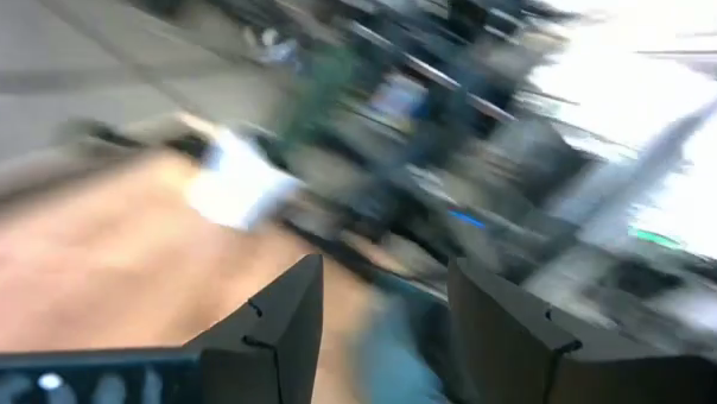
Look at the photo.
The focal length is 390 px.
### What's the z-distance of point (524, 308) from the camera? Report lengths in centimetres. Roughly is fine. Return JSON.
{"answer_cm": 7}

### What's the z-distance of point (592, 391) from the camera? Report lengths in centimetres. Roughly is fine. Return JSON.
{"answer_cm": 5}

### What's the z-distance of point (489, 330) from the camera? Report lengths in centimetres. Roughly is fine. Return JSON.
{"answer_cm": 8}

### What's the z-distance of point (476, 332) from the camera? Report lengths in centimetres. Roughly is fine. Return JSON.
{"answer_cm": 9}

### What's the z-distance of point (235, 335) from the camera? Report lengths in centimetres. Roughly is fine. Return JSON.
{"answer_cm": 6}

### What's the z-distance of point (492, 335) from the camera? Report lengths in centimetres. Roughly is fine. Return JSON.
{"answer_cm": 8}

